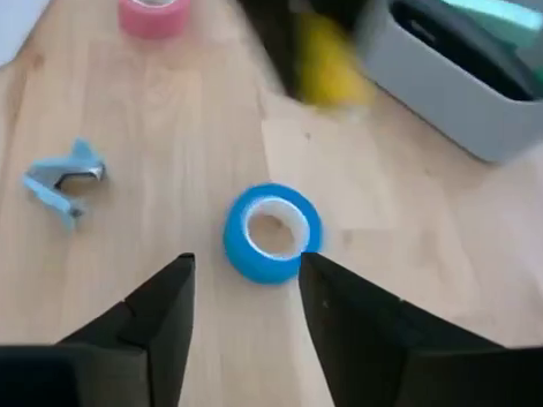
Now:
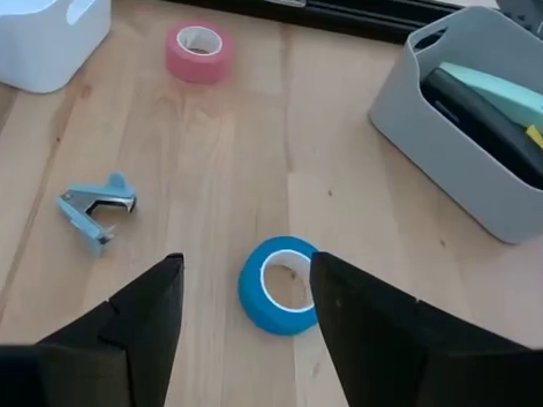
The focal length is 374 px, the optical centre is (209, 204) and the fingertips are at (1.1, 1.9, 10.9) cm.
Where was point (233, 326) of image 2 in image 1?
[222, 281]
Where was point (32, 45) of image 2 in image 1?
out of view
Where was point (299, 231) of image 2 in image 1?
[280, 177]
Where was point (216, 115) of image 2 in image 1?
[179, 70]
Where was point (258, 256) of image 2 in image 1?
[240, 208]
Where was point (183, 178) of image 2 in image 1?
[152, 138]
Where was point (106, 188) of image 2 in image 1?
[73, 159]
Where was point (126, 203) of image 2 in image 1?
[95, 172]
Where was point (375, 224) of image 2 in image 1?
[357, 162]
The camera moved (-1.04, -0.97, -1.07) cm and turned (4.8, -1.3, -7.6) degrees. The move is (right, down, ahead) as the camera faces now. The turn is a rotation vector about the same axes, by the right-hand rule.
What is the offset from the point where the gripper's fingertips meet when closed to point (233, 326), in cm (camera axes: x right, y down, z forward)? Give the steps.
Match in image 1: (222, 281)
Lens distortion: small
Corrected for the turn = (222, 281) rotated by (-4.8, 1.3, 7.6) degrees = (218, 316)
Shift in x = 218 - 233 = -15 px
Pixels from centre = 218 - 209 = 9 px
Depth = (focal length × move right - pixels from centre × move ahead) / shift = (374 × (-1.04) - 9 × (-1.07)) / (-15) = (-388.96 - (-9.63)) / (-15) = -379.33 / (-15) = 25.3 cm
Right of the camera = (x - centre x) × depth / focal length = (233 - 209) × 25.3 / 374 = 1.6 cm
Down from the camera = (y - centre y) × depth / focal length = (326 - 204) × 25.3 / 374 = 8.3 cm
Offset = (right, down, depth) - fingertips = (1.6, 8.3, 25.3) - (1.1, 1.9, 10.9) = (0.5, 6.4, 14.4) cm
If I closed now, would that point be between the fingertips? no
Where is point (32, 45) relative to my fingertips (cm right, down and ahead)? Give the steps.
Match in image 1: out of view, so can't triangulate
Estimated depth ≈ 27.4 cm
Right of the camera ≈ -13.1 cm
Down from the camera ≈ -11.8 cm
Offset = (right, down, depth) - fingertips = (-13.1, -11.8, 27.4) - (1.1, 1.9, 10.9) = (-14.2, -13.7, 16.5) cm
If I closed now, would that point be between the fingertips? no
